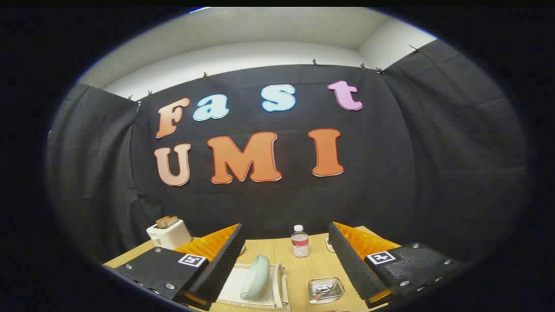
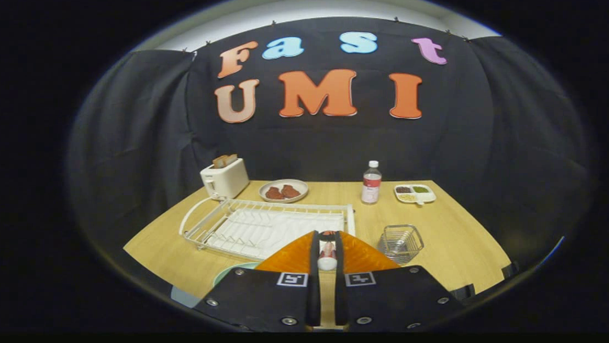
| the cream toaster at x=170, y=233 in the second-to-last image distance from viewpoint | 53 centimeters |
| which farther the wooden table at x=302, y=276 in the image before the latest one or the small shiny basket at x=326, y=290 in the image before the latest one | The wooden table |
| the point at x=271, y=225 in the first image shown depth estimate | 74 centimeters |
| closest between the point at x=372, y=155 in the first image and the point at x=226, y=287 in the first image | The point at x=226, y=287 in the first image |
